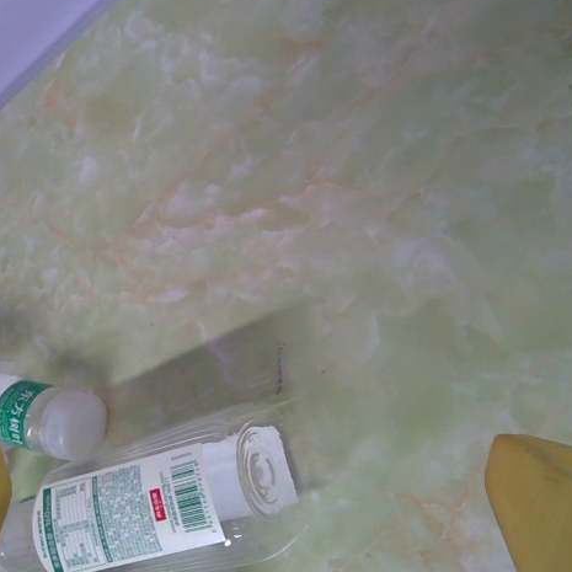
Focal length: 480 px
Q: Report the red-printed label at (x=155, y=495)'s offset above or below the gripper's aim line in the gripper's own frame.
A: Down 9.2 centimeters.
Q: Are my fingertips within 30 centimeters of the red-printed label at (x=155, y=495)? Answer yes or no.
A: Yes.
